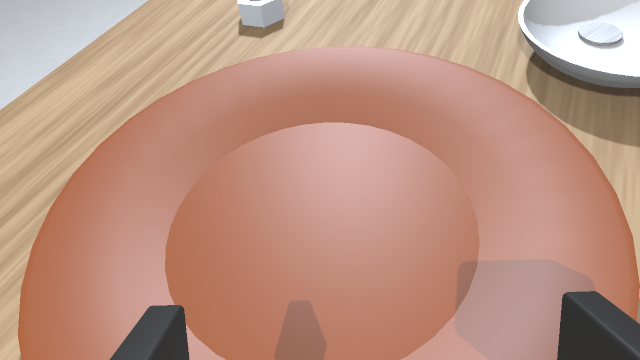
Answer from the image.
- forward gap from the jaw tips along the gripper's pointing direction to point <80, 181>: 13 cm
- jaw alignment to the bowl at pixel <566, 40>: right 14 cm, then up 8 cm
- sideways and up-down TCP shift to the coin at pixel <600, 33>: right 16 cm, then up 8 cm
- the nut at pixel <260, 12> L/R of the fingertips: left
- the bowl at pixel <566, 40> along-axis offset from the gripper tips: 21 cm
- hand move to point <462, 86>: right 6 cm, then up 5 cm, then forward 16 cm
